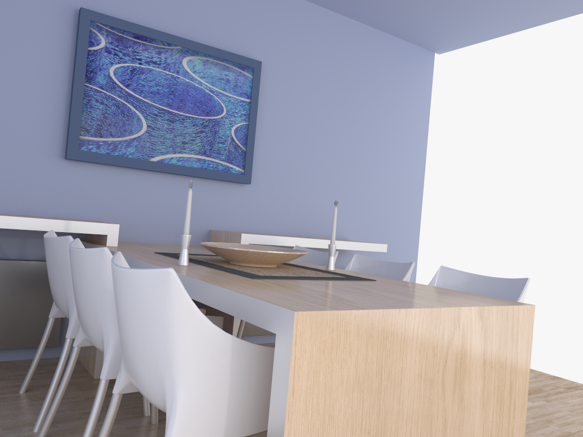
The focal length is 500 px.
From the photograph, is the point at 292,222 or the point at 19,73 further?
the point at 292,222

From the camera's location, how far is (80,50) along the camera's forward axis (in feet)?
9.81

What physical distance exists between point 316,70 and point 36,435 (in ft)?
10.3

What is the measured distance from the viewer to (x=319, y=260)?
317 centimetres

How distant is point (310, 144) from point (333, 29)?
3.21 feet

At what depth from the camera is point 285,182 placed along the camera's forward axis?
12.9 ft

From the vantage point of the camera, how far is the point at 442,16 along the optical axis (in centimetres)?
404

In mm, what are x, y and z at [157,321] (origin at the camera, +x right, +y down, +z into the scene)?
(-317, 243, 1193)

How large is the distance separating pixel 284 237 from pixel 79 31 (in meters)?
1.77

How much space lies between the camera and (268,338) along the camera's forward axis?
3895 millimetres

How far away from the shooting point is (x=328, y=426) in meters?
1.22

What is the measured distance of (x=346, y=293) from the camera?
157 centimetres

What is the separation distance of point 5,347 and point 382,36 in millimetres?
3728

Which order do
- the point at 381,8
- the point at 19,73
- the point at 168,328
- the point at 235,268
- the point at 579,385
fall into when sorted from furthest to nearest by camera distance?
the point at 381,8, the point at 579,385, the point at 19,73, the point at 235,268, the point at 168,328

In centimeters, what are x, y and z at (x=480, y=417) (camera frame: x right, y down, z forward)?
(59, 62, 157)

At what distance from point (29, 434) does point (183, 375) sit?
1229mm

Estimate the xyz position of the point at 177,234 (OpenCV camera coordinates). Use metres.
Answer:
(-0.78, 0.11, 3.45)

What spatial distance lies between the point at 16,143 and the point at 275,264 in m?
1.75

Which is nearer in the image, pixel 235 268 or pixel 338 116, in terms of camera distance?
pixel 235 268

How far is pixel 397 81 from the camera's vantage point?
458 centimetres

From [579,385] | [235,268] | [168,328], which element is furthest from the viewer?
[579,385]

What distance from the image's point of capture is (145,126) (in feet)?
10.6

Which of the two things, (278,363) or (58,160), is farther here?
(58,160)
